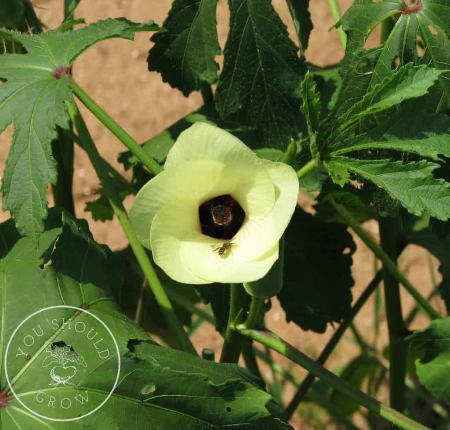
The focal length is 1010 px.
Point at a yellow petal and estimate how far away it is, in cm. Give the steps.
Pixel: (179, 190)
Endpoints: (129, 217), (228, 167)
Span in pixels = √((228 - 129)² + (217 - 167)²) = 111 px
True span ≈ 4.9 cm
Distance from the camera = focal length · true span / span in pixels = 1010 · 4.9 / 111 = 44.6 cm
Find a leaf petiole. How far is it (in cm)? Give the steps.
Pixel: (131, 232)
Endpoints: (68, 102), (194, 354)
Span in pixels = √((194 - 68)² + (354 - 102)²) = 282 px
True span ≈ 15.0 cm
Distance from the camera = focal length · true span / span in pixels = 1010 · 15.0 / 282 = 53.7 cm
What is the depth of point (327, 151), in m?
0.469
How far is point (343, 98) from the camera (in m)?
0.512
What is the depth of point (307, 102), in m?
0.453
